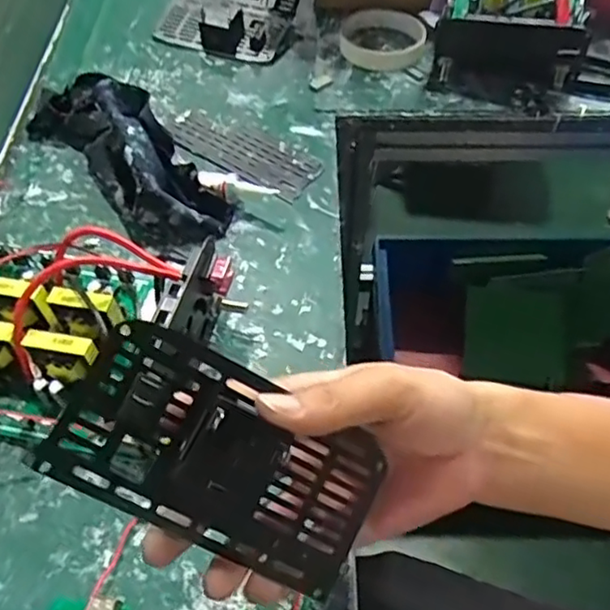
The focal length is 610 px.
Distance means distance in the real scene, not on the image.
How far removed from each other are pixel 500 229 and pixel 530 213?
0.268 ft

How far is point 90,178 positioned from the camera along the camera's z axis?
0.50 m

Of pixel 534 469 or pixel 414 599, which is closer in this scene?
pixel 534 469

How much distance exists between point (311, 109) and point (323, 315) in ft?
0.77

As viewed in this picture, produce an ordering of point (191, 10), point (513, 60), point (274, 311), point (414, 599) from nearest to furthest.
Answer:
1. point (274, 311)
2. point (414, 599)
3. point (513, 60)
4. point (191, 10)

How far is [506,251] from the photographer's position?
1117mm

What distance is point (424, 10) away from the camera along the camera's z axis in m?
0.64

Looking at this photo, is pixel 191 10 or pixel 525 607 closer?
pixel 525 607

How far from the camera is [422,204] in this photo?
58.51 inches

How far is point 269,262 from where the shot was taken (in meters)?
0.46

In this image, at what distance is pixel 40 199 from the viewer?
49.1 centimetres

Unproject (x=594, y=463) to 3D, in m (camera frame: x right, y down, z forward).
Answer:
(0.148, 0.081, 0.314)

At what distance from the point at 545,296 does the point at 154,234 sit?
797 mm

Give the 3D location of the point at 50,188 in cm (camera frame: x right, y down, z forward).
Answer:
(-20.6, -9.5, 49.9)

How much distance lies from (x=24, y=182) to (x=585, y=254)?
3.065 ft

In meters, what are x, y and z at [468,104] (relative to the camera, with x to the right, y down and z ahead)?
(0.151, -0.185, 0.567)

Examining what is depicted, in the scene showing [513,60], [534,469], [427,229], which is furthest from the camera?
[427,229]

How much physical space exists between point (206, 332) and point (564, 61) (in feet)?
1.31

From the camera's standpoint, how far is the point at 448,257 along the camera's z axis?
1.10m

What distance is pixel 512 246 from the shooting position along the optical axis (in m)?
1.12

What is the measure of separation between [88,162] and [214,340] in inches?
8.28

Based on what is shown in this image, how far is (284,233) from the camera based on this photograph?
1.575 ft

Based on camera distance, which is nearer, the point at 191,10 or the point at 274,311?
the point at 274,311
